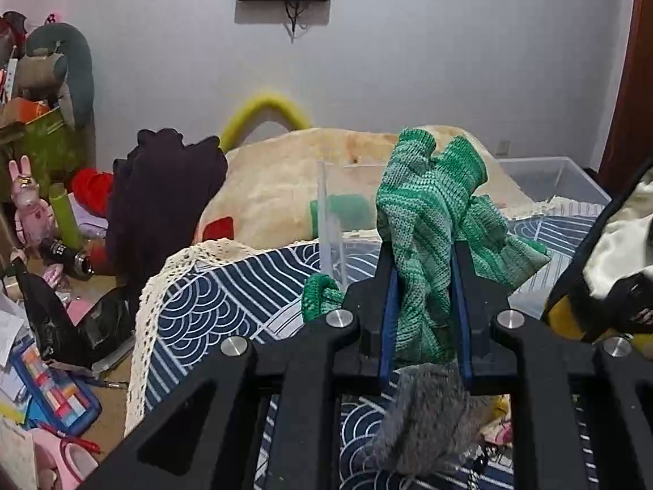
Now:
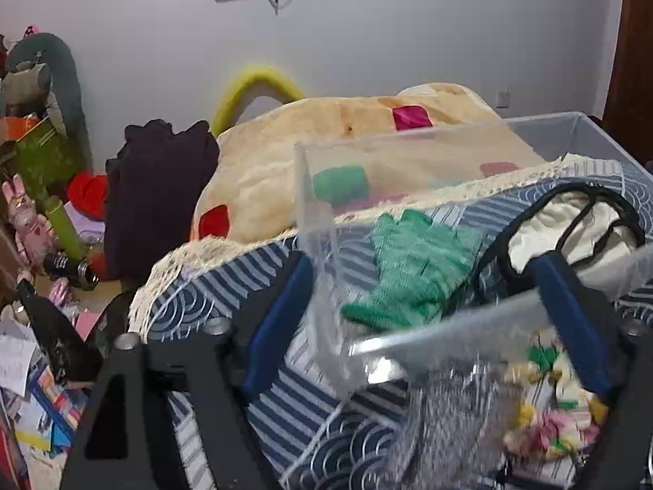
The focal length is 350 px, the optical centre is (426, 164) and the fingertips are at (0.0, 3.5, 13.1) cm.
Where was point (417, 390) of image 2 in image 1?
[408, 376]
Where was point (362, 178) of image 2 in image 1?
[364, 205]
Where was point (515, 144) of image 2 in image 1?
[507, 185]
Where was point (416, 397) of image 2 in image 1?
[407, 382]
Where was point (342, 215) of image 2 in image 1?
[348, 232]
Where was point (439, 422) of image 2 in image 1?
[426, 403]
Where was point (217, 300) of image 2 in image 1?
[230, 293]
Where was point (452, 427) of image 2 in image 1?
[437, 409]
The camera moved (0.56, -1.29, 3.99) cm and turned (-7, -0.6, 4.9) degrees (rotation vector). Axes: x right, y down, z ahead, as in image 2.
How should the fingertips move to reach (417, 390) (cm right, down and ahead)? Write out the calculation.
In image 1: (408, 376)
Lens distortion: large, but it mostly cancels out here
Without the rotation = (408, 376) rotated by (7, 0.6, -4.9) degrees = (428, 322)
Parallax in y = 322 - 390 = -68 px
Pixels from centre = 322 - 164 = 158 px
Depth = (focal length * move down - pixels from centre * move ahead) / parallax = (350 * (-1.29) - 158 * 3.99) / (-68) = (-451.5 - 630.42) / (-68) = -1081.92 / (-68) = 15.9 cm
Right of the camera ≈ -0.5 cm
Down from the camera ≈ 12.1 cm
From the fingertips = (right, down, depth) - fingertips = (-0.5, 12.1, 15.9) - (0.0, 3.5, 13.1) = (-0.5, 8.6, 2.8) cm
Would the fingertips close on that exact spot? no
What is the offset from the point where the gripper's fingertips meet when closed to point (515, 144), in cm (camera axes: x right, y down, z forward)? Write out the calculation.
In image 1: (507, 185)
Lens distortion: too large to triangulate
Depth ≈ 30.0 cm
Right of the camera ≈ 7.8 cm
Down from the camera ≈ -1.8 cm
From the fingertips = (right, down, depth) - fingertips = (7.8, -1.8, 30.0) - (0.0, 3.5, 13.1) = (7.8, -5.3, 16.9) cm
Would the fingertips close on that exact spot? no
